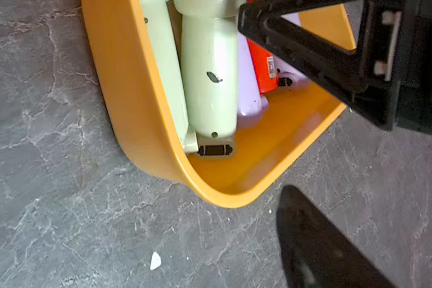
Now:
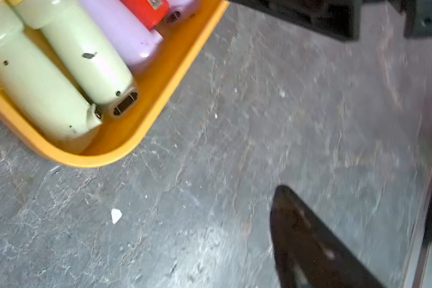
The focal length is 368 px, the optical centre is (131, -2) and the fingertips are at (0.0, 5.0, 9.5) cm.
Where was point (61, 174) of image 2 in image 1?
[123, 180]
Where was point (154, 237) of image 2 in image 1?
out of view
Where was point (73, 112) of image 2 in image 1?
[180, 119]
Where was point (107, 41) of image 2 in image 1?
[232, 73]
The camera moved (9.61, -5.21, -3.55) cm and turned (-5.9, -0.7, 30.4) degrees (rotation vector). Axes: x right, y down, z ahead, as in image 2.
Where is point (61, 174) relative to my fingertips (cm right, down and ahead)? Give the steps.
Same point in image 1: (123, 180)
Lens distortion: small
Without the rotation = (123, 180) rotated by (5.9, 0.7, -30.4) degrees = (207, 116)
Parallax in x = 207 - 61 = 146 px
Pixels from centre = 207 - 131 = 76 px
Depth = (focal length · move right - pixels from centre · move ahead) / parallax = (368 · 9.61 - 76 · (-3.55)) / 146 = (3536.48 - (-269.8)) / 146 = 3806.28 / 146 = 26.1 cm
Right of the camera ≈ -4.9 cm
Down from the camera ≈ 11.7 cm
From the fingertips = (right, down, depth) - fingertips = (-4.9, 11.7, 26.1) - (0.0, 5.0, 9.5) = (-4.9, 6.7, 16.6) cm
Between the fingers? no
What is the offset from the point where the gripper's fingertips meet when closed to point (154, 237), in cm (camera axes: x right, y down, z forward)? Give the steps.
Same point in image 1: out of view, so can't triangulate
Depth ≈ 27.5 cm
Right of the camera ≈ 1.8 cm
Down from the camera ≈ 16.8 cm
From the fingertips = (right, down, depth) - fingertips = (1.8, 16.8, 27.5) - (0.0, 5.0, 9.5) = (1.8, 11.8, 18.0) cm
Between the fingers? no
